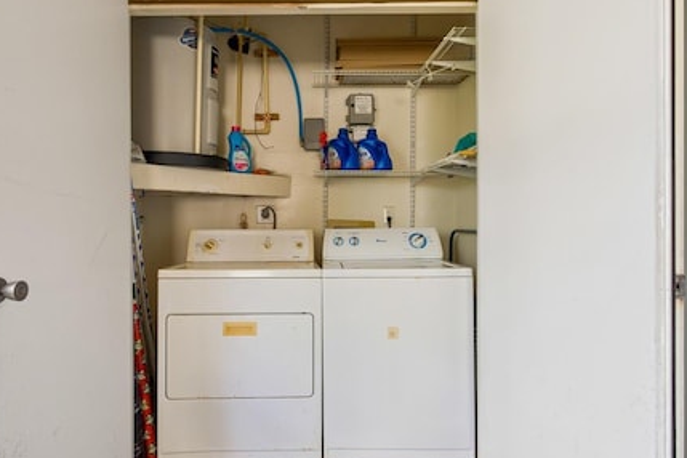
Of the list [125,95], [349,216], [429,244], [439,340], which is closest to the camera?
[125,95]

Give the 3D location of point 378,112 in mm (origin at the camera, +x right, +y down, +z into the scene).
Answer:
(201, -717, 2346)

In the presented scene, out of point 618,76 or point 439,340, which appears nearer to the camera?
point 618,76

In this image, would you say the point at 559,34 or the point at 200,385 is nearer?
the point at 559,34

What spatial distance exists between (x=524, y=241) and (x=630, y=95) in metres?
0.50

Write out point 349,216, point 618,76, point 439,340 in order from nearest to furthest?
point 618,76
point 439,340
point 349,216

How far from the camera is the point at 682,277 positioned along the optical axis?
0.91m

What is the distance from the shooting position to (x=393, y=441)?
5.54 feet

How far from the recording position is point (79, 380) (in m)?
1.15

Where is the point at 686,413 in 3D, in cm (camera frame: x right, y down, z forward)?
(95, 51, 117)

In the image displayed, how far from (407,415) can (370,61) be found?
178 cm

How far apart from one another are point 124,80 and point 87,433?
1.25m

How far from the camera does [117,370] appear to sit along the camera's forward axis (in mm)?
1366

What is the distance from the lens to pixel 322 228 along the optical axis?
2.35 meters

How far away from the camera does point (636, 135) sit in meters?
0.95

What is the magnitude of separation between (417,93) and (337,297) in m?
1.40

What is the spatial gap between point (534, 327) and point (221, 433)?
1.30m

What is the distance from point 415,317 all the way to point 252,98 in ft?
5.17

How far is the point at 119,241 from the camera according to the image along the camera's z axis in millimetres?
1377

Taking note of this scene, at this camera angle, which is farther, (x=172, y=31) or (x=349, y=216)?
(x=349, y=216)

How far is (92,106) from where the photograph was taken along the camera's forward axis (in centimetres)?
119

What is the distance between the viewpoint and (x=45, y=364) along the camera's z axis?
100cm

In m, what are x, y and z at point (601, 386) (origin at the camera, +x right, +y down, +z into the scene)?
(0.65, 0.40, 1.05)
